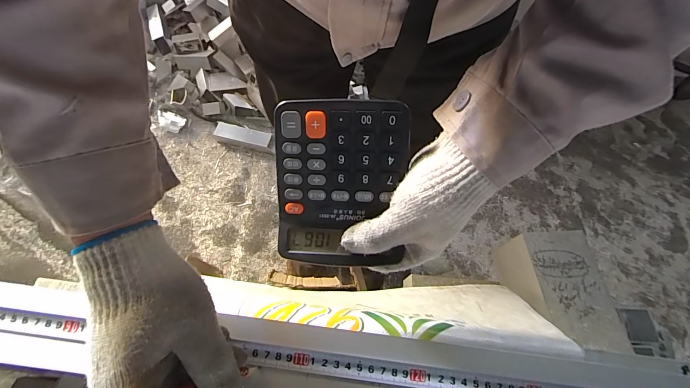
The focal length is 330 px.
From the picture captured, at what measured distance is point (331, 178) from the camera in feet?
0.968

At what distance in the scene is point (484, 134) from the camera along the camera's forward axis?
0.244m

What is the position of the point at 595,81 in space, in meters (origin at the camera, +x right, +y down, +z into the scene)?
(0.159, -0.071, 0.209)

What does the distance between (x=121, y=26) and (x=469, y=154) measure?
26.2 centimetres

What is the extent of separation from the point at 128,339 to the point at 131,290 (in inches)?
1.16

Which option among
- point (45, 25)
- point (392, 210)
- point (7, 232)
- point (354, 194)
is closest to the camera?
point (45, 25)

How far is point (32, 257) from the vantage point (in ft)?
3.043

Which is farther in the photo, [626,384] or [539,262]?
[539,262]

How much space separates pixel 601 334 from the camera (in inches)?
16.92

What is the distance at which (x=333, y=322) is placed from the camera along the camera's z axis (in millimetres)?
338

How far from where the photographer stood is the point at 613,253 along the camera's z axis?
102.7 centimetres

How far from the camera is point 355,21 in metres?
0.329

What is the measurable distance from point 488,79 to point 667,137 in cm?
145.5

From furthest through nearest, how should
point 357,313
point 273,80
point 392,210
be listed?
point 273,80 > point 357,313 > point 392,210

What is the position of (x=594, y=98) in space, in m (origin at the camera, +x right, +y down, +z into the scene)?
(0.161, -0.062, 0.214)

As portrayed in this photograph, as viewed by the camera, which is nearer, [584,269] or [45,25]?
[45,25]

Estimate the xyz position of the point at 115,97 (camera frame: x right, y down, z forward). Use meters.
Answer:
(-0.151, -0.063, 0.218)

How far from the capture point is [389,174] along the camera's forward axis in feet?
0.946

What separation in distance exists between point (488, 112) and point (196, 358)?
0.869 ft

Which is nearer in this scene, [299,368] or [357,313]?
[299,368]

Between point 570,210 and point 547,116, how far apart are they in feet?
3.493

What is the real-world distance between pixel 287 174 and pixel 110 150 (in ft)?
0.432

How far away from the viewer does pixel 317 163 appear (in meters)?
0.293
